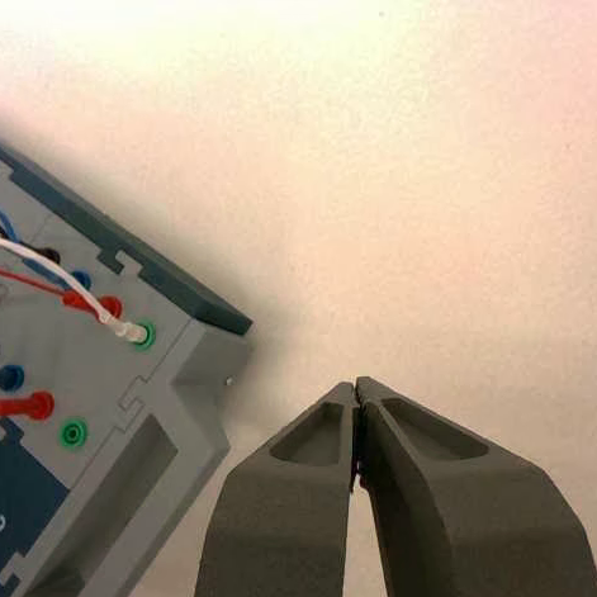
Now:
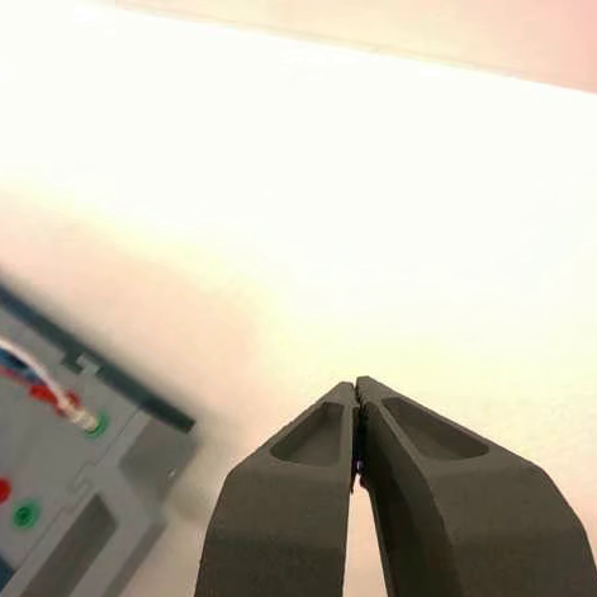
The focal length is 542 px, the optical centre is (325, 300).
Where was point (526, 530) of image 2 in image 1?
on the gripper
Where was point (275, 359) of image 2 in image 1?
[92, 136]
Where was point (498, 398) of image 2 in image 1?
[305, 104]
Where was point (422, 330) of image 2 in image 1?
[224, 64]
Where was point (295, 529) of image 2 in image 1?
on the gripper
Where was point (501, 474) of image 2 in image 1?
on the gripper
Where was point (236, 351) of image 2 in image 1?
[55, 142]
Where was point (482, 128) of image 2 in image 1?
out of view
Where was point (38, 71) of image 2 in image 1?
out of view
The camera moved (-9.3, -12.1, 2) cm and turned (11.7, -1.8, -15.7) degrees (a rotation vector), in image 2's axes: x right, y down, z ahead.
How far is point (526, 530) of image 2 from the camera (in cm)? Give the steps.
Same point in image 1: it moves with the camera, so can't triangulate
Estimated depth ≈ 7.1 cm
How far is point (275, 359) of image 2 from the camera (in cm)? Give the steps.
Same point in image 1: (92, 136)
Lens distortion: small
Corrected for the turn = (92, 136) rotated by (-11.7, 1.8, 15.7) degrees = (158, 201)
Parallax in y = 201 - 359 = -158 px
Pixels from centre = 201 - 300 = -99 px
Depth = (focal length * move down - pixels from centre * move ahead) / parallax = (542 * (-12.1) - (-99) * 2) / (-158) = (-6558.2 - (-198)) / (-158) = -6360.2 / (-158) = 40.3 cm
